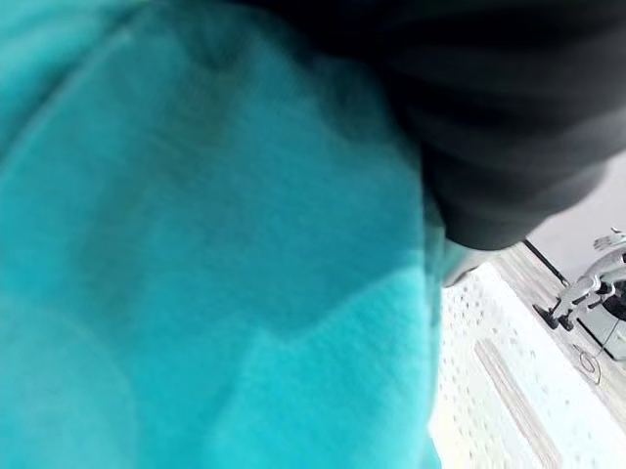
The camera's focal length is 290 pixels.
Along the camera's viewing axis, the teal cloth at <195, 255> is 7 cm out.
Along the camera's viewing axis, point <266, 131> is 7 cm out.
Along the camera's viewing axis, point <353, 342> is 7 cm out.
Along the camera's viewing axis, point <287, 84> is 7 cm out.
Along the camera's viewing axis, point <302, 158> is 7 cm out.
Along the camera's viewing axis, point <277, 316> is 7 cm out.
